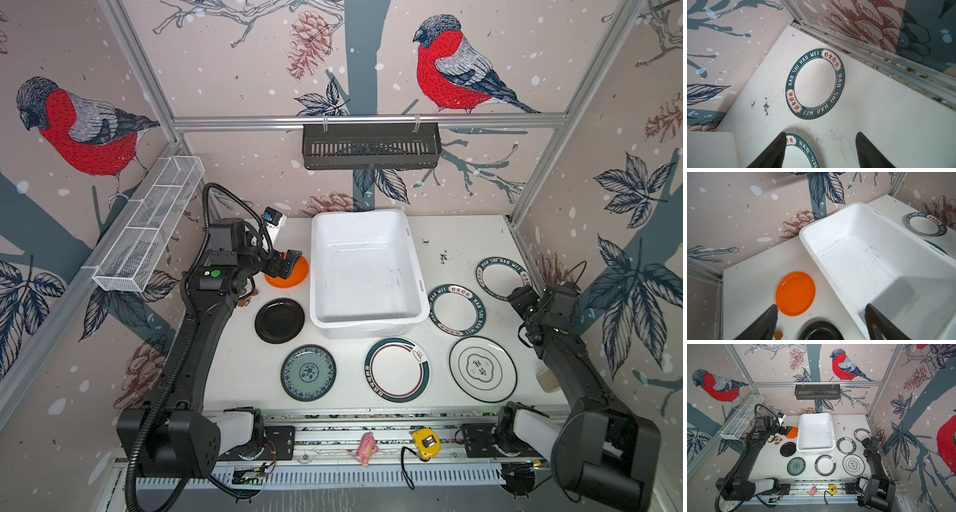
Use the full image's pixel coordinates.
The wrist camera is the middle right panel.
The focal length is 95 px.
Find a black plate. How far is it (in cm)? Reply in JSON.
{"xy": [821, 331], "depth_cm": 30.0}
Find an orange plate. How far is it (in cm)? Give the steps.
Pixel: (795, 293)
Edges: (777, 289), (814, 298)
Size in pixels = sqrt((814 - 777)^2 + (298 - 289)^2) = 38 px
Physical size ≈ 15.1 cm
Distance from the camera = focal length * physical size / size in pixels = 95 * 15.1 / 38 = 37.8 cm
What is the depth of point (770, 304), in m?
0.36
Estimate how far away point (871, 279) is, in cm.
38.4
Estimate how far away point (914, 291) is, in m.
0.35
